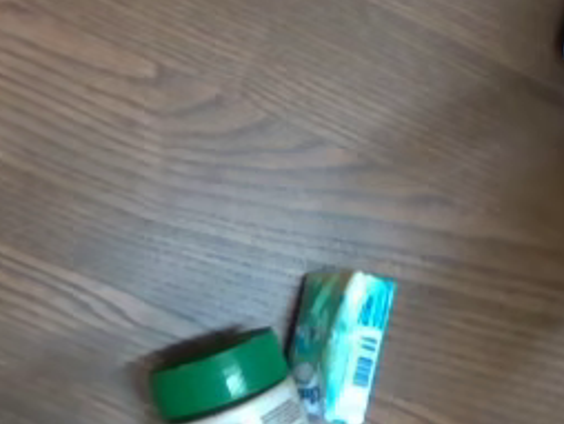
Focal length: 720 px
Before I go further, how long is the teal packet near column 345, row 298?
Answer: About 2.9 inches
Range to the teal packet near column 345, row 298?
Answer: About 14.0 inches
